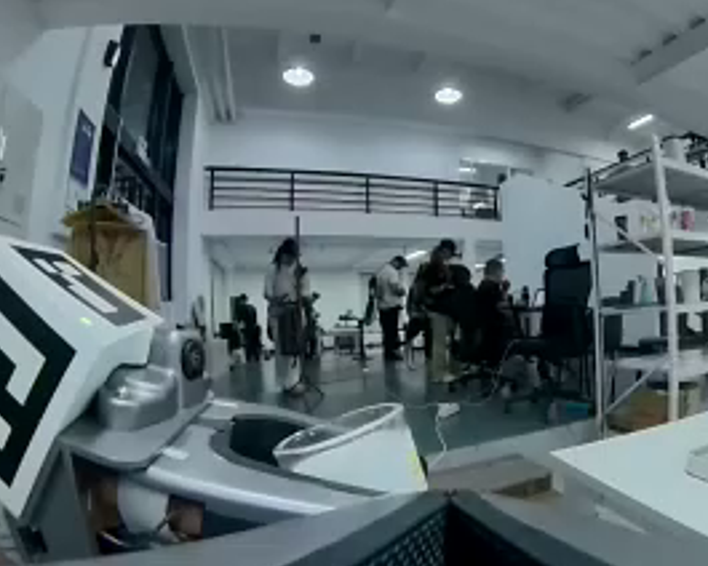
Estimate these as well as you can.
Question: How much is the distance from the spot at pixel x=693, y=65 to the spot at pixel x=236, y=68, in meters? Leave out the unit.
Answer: 5.42

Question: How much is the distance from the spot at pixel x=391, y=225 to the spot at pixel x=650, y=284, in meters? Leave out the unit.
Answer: 5.01

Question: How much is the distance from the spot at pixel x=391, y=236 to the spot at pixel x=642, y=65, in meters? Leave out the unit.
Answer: 4.73

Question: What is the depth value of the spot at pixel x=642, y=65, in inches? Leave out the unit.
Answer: 70

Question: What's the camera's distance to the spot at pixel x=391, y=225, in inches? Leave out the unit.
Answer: 252

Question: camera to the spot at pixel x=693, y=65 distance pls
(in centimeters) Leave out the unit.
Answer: 174

